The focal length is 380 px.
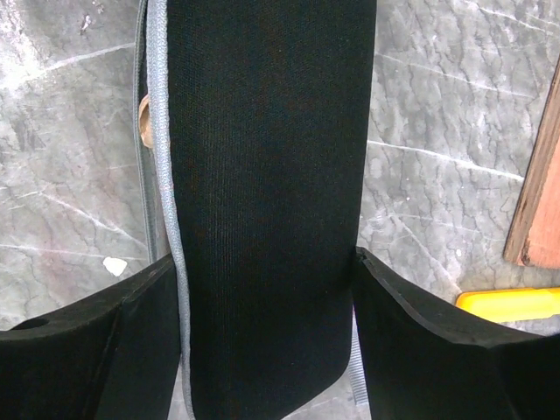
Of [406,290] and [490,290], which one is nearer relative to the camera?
[406,290]

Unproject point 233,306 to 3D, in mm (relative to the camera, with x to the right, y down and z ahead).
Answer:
(-15, 32, 126)

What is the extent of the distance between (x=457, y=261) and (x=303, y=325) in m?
0.121

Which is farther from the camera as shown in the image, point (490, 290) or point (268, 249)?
point (490, 290)

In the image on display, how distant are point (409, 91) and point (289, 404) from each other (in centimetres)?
15.1

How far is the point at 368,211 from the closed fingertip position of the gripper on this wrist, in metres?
0.070

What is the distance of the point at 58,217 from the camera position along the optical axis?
0.166m

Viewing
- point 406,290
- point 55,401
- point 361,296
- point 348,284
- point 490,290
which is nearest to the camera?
point 55,401

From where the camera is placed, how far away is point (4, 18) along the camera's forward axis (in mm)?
144

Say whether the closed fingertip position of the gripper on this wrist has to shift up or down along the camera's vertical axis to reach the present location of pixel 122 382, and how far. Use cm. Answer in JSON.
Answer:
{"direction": "down", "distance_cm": 2.1}

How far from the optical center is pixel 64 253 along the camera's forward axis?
170 mm

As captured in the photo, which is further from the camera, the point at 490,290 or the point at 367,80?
the point at 490,290

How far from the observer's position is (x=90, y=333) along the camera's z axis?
7.3 centimetres

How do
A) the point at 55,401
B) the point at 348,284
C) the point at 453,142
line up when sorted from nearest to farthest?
the point at 55,401 < the point at 348,284 < the point at 453,142

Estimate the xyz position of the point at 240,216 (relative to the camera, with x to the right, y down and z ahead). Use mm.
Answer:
(-13, 2, 121)

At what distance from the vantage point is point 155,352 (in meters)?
0.106

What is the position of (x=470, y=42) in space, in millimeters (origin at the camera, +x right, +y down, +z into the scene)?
(94, -83, 184)

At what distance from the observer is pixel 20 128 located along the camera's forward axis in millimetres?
155

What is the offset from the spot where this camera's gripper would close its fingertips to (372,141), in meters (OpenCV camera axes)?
(0.049, -0.052, 0.037)

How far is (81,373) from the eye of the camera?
0.069 metres

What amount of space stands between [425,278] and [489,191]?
0.197 ft

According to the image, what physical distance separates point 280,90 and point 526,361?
0.323 ft

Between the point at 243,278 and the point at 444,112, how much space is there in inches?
5.38

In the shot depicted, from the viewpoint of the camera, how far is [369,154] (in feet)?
0.617

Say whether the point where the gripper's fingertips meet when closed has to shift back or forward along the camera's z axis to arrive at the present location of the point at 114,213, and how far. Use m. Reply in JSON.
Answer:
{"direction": "forward", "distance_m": 0.021}

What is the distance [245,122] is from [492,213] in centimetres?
16.4

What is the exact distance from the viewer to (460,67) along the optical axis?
0.613 ft
